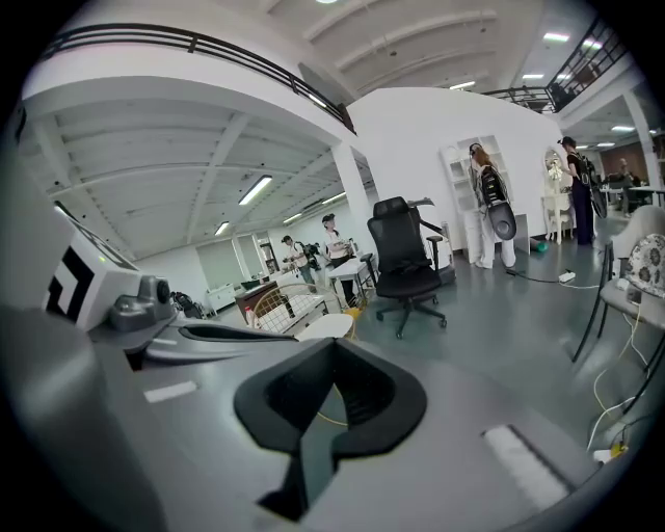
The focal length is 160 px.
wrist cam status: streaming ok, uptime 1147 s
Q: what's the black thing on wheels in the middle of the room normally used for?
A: sitting at a desk
Q: which one is more distant the spot at pixel (393, 128) or the spot at (323, 325)
A: Farther: the spot at pixel (393, 128)
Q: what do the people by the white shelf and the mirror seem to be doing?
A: working at the furniture, wearing backpack-like gear
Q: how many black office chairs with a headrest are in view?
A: one
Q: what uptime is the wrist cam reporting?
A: 1147 s
